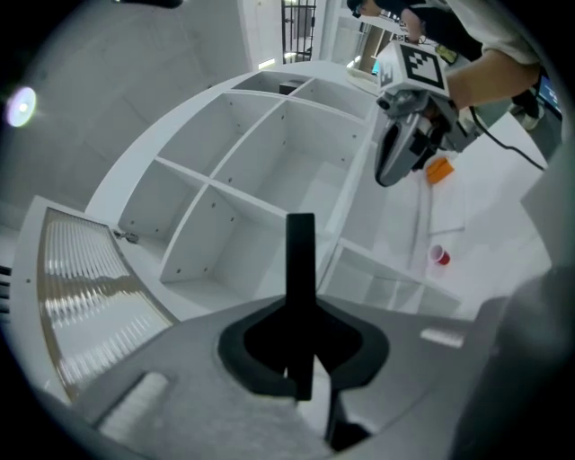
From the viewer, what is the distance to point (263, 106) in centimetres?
42.8

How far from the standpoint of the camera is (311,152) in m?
0.574

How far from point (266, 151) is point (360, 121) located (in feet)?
1.123

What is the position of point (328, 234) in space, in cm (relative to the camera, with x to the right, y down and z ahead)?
(7.3, 1.0, 26.2)

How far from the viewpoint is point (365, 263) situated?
1.037 ft

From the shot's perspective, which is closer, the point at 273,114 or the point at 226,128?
the point at 273,114

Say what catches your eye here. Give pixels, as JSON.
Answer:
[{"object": "tiny red cup", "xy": [439, 256]}]

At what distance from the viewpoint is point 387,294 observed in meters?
0.337

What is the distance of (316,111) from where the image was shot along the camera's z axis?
376 mm

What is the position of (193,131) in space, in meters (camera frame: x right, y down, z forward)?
(-0.396, -0.396, 0.410)

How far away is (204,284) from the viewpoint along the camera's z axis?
37.1 centimetres

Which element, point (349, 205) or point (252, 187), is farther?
point (252, 187)

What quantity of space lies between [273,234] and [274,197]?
0.154m

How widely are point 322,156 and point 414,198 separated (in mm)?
525

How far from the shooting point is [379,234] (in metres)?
0.514

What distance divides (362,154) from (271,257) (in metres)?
0.440

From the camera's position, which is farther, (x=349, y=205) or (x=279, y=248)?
(x=279, y=248)

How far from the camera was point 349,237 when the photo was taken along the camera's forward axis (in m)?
0.512
